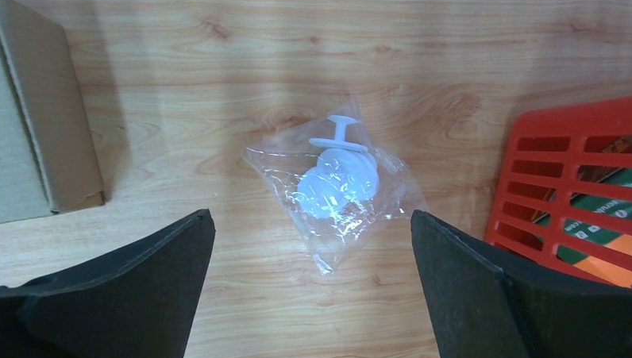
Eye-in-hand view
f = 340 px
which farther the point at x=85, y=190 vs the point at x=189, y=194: the point at x=189, y=194
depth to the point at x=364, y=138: 20 cm
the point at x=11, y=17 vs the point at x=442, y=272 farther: the point at x=11, y=17
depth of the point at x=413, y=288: 25 cm
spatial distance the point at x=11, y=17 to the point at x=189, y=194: 11 cm
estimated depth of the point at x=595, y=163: 17 cm
